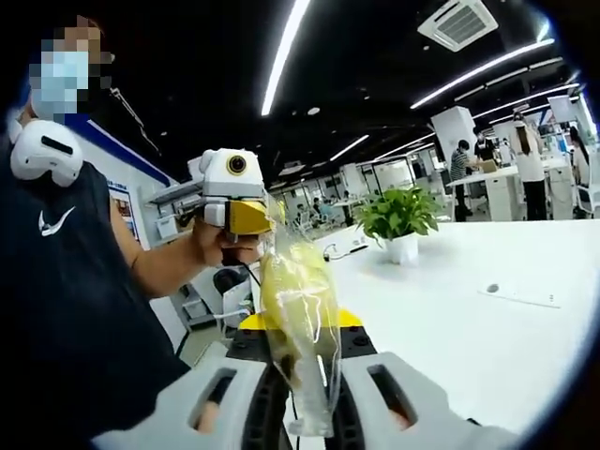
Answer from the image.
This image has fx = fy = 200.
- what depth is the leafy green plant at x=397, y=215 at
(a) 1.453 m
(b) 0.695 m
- b
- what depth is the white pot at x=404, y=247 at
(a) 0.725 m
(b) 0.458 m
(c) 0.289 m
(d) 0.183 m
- a
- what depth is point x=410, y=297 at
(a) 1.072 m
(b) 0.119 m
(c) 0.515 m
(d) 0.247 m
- c
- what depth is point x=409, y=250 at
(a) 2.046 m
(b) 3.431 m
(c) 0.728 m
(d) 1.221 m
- c
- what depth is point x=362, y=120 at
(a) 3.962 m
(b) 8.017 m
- a
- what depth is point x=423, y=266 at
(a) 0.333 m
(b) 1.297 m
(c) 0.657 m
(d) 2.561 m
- c
